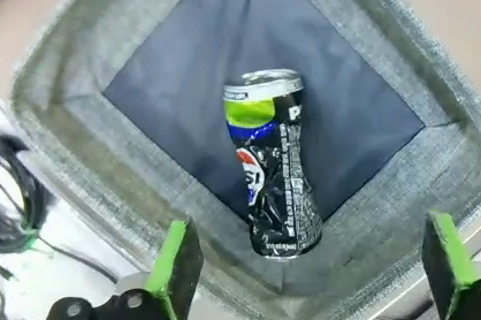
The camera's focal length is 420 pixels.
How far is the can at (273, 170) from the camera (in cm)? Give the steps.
Actual size ≈ 13.4 cm
Endpoints: (260, 70), (286, 260)
Size in the image = √((286 - 260)² + (260 - 70)²) = 192 px
Distance = focal length · actual size / size in the image = 420 · 13.4 / 192 = 29.3 cm
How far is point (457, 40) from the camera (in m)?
0.324
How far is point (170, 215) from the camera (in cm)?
30.8
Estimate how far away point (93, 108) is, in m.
0.295
